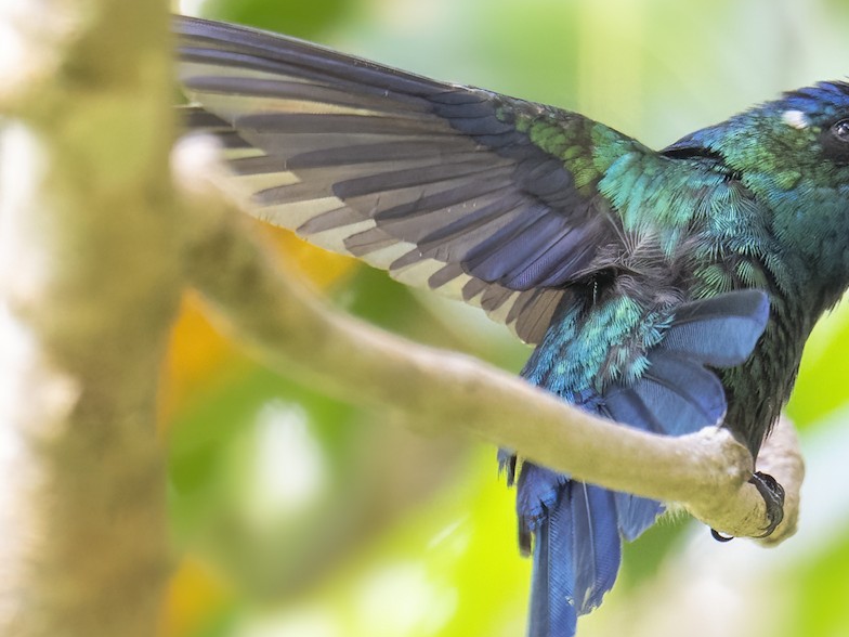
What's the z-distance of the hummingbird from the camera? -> Approx. 23.3cm.
